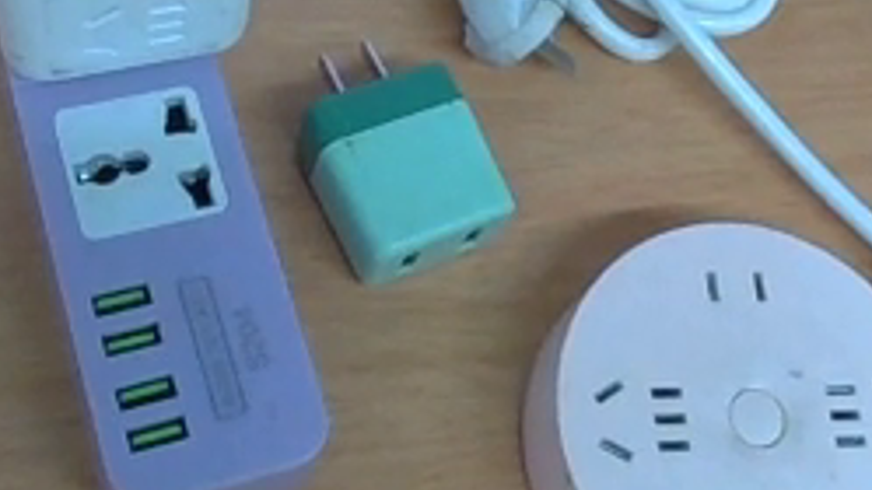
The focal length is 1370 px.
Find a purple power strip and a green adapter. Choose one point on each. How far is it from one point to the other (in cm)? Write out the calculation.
Purple power strip: at (201, 383), depth ≈ 29.7 cm
Green adapter: at (404, 173), depth ≈ 33.7 cm
Offset across the image ≈ 6.2 cm
Depth offset = 33.7 - 29.7 = 4.0 cm
Straight-line distance = √(offset across the image² + depth offset²) = √(6.2² + 4.0²) = 7.4 cm
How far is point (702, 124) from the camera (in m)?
0.39
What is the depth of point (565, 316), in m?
0.33
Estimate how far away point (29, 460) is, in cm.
31.1
